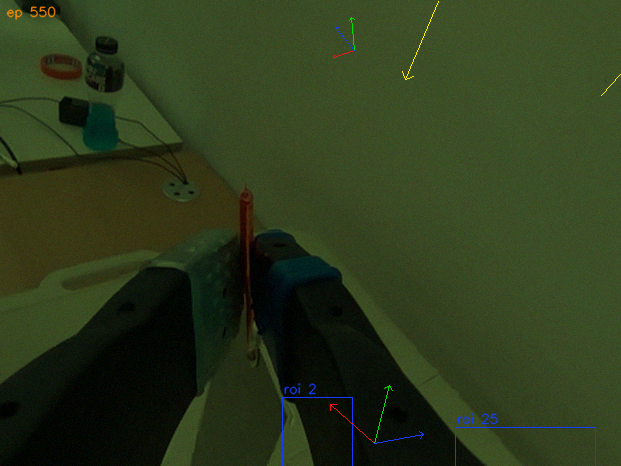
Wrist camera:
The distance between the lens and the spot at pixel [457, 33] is 64.6cm.
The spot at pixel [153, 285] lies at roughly 9.5cm from the camera.
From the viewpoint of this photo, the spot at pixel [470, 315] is 72.5cm away.
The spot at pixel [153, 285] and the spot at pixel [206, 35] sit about 103.7cm from each other.
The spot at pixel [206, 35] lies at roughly 103.3cm from the camera.
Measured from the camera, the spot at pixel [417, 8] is 67.7cm away.
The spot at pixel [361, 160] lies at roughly 80.9cm from the camera.
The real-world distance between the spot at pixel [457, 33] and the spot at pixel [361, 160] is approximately 23.4cm.
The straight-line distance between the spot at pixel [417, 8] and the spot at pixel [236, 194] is 55.0cm.
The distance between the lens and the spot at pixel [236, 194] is 109.3cm.
